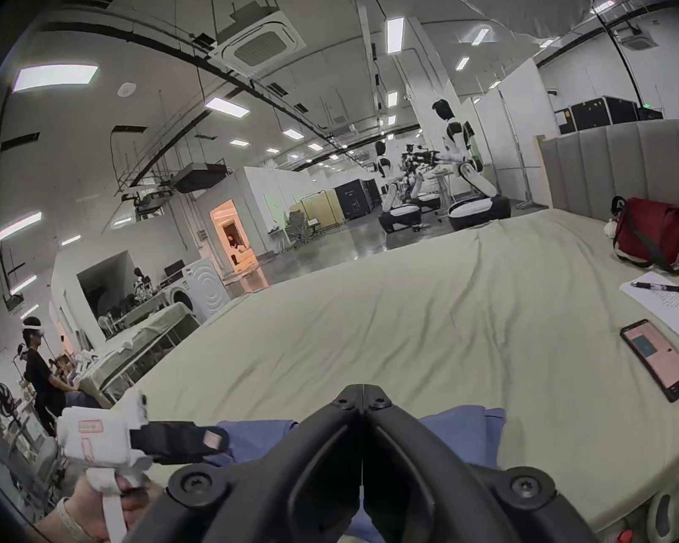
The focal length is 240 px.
### If I drew a straight line from the spot at <226, 250> to the spot at <230, 212>, how long would it be (m)?
1.30

### So which is further, the spot at <365, 130> or the spot at <348, 347>?
spot at <365, 130>

### Which object lies further away from the lens, the spot at <267, 174> or the spot at <532, 293>?
spot at <267, 174>

### camera to the spot at <230, 212> distance pls
Answer in m.
7.47

### please estimate depth for the spot at <296, 182>
Answer in m.
8.48

